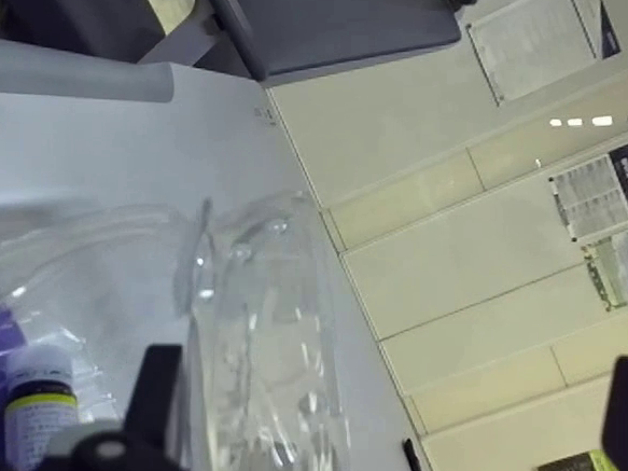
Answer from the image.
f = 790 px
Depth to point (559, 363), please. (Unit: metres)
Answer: Point (559, 363) has a depth from the camera of 4.83 metres.
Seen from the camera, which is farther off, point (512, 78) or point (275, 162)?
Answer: Between point (512, 78) and point (275, 162), the more distant from the lens is point (512, 78).
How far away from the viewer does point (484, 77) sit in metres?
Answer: Point (484, 77) lies at roughly 4.74 metres from the camera.
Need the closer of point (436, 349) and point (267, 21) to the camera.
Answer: Of the two, point (436, 349) and point (267, 21), the one nearest the camera is point (267, 21).
